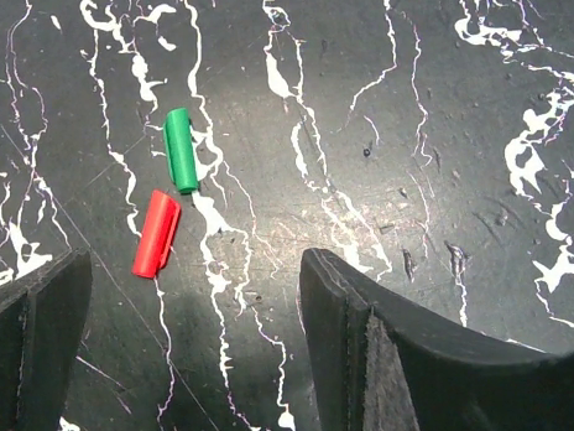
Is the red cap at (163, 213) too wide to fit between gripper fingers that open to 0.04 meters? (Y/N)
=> N
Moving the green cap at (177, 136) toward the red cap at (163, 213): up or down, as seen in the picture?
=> down
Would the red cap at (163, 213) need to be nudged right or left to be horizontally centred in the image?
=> right
